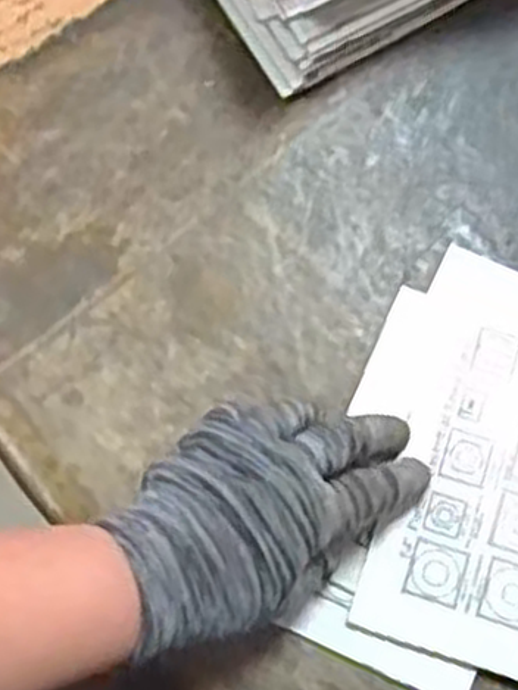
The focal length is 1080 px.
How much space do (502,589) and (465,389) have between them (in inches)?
3.51

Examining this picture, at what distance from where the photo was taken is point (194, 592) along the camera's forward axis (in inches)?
15.75

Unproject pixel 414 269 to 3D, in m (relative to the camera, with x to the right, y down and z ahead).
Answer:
(0.073, -0.035, 0.511)

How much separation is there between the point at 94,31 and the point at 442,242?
0.675 feet

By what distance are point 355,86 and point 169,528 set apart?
9.64 inches

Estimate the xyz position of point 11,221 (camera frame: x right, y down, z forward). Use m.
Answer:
(-0.120, -0.060, 0.530)

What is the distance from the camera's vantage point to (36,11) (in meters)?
0.556

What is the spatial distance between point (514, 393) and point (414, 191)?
4.30 inches

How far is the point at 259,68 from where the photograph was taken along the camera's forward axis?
537 millimetres

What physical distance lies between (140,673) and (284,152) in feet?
0.825

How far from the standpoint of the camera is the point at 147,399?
19.90 inches

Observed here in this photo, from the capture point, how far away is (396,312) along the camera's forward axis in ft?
1.653

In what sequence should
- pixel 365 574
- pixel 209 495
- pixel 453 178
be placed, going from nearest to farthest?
pixel 209 495 → pixel 365 574 → pixel 453 178

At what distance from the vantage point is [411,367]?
49.4 cm

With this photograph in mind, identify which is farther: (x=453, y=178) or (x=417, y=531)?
(x=453, y=178)

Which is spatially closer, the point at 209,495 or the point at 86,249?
the point at 209,495

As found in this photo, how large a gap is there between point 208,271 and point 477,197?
0.440 feet

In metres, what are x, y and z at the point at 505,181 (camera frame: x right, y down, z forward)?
(0.119, -0.079, 0.520)

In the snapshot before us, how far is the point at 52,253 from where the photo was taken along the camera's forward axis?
0.526 m

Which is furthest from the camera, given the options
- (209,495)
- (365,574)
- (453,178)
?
(453,178)

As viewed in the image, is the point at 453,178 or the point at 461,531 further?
the point at 453,178

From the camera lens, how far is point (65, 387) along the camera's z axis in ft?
1.678

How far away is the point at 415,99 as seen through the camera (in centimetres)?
52.9
